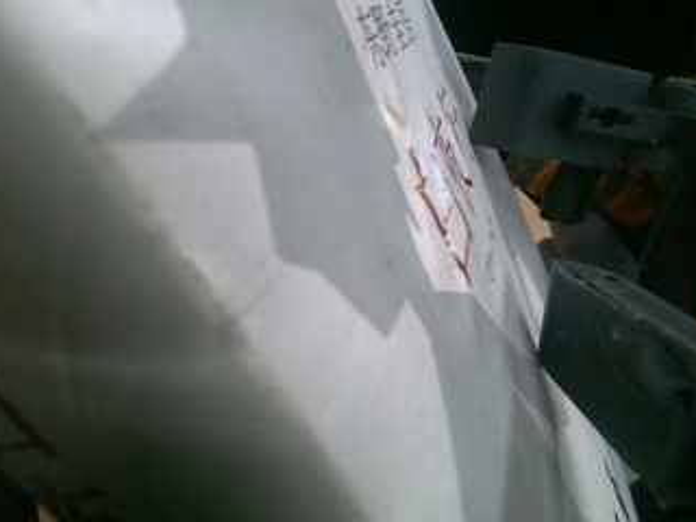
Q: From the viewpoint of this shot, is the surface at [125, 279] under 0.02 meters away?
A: no
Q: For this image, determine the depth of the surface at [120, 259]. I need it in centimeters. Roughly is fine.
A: I'd say 4 centimeters.
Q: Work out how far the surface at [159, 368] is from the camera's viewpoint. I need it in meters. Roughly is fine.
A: 0.04 meters.
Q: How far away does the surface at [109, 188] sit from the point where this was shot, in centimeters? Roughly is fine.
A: It's 4 centimeters away.
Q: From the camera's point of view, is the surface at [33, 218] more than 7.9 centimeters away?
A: no
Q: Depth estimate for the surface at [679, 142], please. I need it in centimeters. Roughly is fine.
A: 13 centimeters, roughly.
